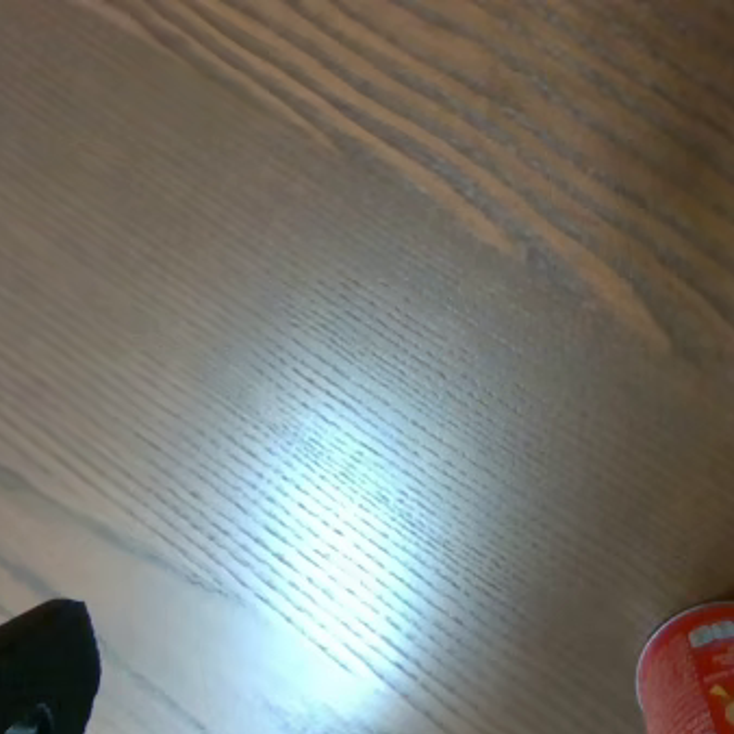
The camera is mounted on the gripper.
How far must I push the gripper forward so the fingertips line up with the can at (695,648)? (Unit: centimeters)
The can at (695,648) is 11 cm ahead.
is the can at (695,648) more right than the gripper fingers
Yes
